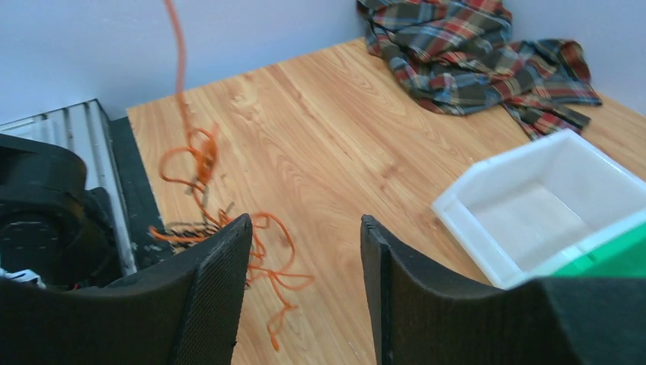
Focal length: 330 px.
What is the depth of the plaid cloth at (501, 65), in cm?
56.9
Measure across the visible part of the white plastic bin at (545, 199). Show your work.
True size ≈ 18.5 cm
Opposite edges: (463, 246), (615, 162)
Apparent size = √((615 - 463)² + (246 - 162)²) = 174 px
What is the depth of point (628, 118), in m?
0.51
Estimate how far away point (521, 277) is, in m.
0.29
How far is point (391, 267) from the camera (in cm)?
9.1
